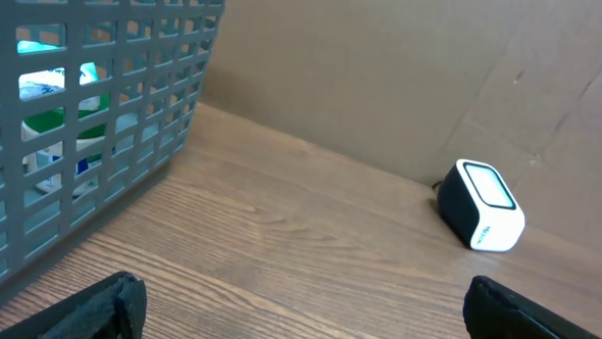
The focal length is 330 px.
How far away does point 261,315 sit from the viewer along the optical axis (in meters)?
0.28

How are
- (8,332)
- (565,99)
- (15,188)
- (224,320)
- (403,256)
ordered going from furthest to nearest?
(565,99), (403,256), (224,320), (15,188), (8,332)

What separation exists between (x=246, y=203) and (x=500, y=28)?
1.506ft

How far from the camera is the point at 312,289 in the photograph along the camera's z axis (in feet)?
1.07

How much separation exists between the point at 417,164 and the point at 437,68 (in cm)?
17.4

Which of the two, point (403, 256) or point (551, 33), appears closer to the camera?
point (403, 256)

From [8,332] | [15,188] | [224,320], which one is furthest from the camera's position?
[224,320]

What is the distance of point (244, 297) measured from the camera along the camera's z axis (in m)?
0.29

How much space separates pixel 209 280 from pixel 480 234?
1.229ft

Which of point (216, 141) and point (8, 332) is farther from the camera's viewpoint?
point (216, 141)

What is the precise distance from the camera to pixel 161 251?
30.9 centimetres

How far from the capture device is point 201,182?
422 millimetres

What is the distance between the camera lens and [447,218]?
52.0 cm

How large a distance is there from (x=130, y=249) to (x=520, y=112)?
59.8 cm

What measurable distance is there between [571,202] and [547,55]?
272 mm

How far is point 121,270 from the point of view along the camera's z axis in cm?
28.0

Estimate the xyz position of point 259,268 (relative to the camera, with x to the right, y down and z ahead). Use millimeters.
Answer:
(-41, 98, 329)

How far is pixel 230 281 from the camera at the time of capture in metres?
0.30

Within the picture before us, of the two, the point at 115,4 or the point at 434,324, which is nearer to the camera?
the point at 115,4

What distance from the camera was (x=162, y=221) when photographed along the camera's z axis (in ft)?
1.13

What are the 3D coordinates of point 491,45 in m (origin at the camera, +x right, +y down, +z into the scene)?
(0.295, -0.192, 0.515)

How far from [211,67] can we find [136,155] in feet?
1.29

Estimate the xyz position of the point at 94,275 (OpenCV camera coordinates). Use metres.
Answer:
(-0.169, 0.087, 0.267)
